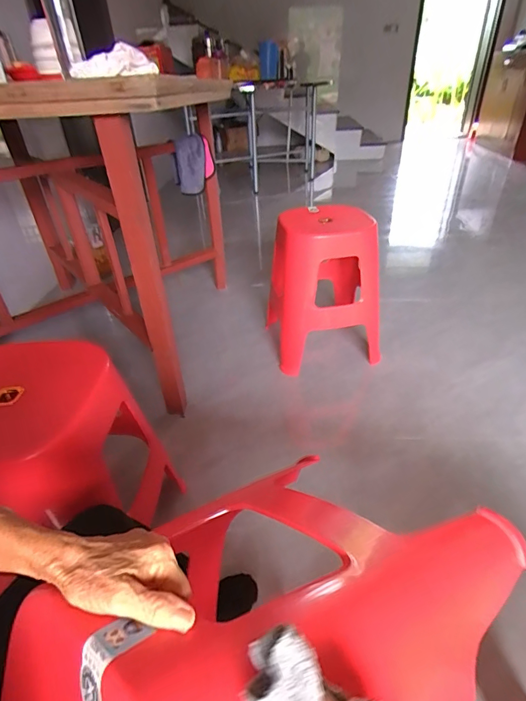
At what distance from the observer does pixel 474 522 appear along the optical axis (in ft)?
1.624

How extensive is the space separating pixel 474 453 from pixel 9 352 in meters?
1.078

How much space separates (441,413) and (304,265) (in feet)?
1.937

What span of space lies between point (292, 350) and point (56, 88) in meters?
0.896

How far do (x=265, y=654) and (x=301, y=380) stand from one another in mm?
1089

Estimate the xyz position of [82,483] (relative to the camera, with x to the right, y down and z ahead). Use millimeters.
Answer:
(-273, 200, 595)

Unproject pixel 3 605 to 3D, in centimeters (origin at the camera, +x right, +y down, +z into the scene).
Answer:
(-28.4, 28.0, 43.2)

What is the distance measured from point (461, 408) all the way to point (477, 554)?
766 mm

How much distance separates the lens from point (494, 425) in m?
1.080

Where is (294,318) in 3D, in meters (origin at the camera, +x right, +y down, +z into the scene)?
(0.104, -0.106, 1.288)

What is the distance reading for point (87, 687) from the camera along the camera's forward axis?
0.257 metres

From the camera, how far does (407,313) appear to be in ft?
5.412

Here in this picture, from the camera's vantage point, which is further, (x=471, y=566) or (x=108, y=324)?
(x=108, y=324)

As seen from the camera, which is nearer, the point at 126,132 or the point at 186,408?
the point at 126,132

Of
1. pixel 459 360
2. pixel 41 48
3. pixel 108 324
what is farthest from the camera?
pixel 108 324

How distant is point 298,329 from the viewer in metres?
1.294

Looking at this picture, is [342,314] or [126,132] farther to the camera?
[342,314]

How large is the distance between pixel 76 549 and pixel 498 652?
0.750m

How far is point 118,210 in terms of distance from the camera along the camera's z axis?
91.4 cm

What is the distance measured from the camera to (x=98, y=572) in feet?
0.940

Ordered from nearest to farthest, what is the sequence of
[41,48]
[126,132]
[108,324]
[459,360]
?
[126,132], [41,48], [459,360], [108,324]

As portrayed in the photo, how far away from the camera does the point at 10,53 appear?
141.8 cm

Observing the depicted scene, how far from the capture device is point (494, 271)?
197.7cm
